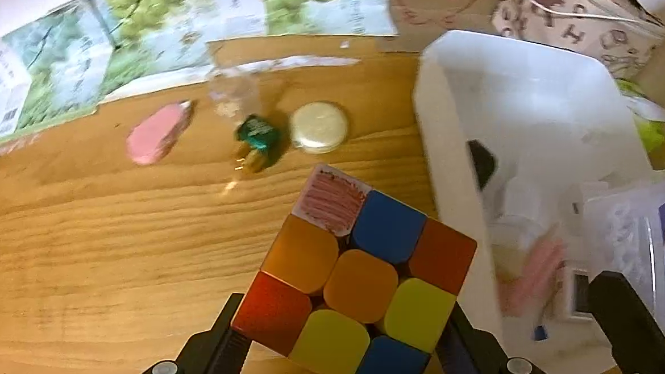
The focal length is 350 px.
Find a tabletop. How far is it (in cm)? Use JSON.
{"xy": [82, 239], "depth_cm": 27.6}
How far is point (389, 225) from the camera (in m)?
0.097
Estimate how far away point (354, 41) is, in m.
0.380
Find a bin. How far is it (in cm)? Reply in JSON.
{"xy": [525, 96], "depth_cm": 36.5}
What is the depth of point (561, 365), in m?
0.264
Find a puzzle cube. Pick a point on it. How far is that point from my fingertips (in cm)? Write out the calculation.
Where the fingertips would meet: pixel (337, 300), depth ≈ 13.1 cm
Puzzle cube: pixel (360, 285), depth ≈ 9.2 cm
Forward = object depth − fingertip depth = 9.2 − 13.1 = -3.9 cm
Right of the fingertips ≈ 0.6 cm
Down from the fingertips ≈ -1.5 cm
Distance = √(forward² + right² + down²) = √((-3.9)² + 0.6² + (-1.5)²) = 4.2 cm
